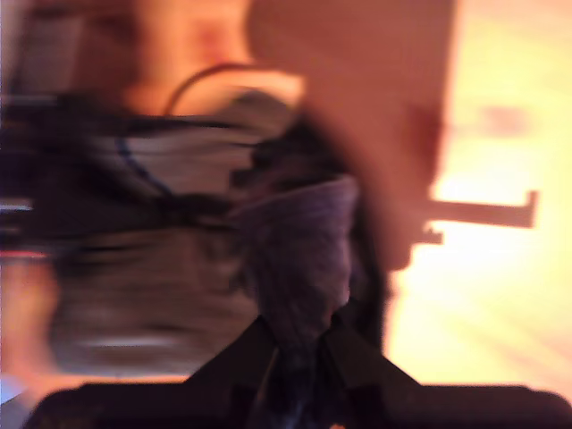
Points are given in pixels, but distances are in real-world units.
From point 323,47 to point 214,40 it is 2.4 inches.
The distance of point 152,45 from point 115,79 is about 1.1 inches.
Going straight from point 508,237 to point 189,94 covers 7.2 inches.
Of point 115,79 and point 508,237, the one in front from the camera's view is point 508,237.
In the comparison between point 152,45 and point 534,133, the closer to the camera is point 534,133.
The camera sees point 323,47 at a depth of 8.1 inches.
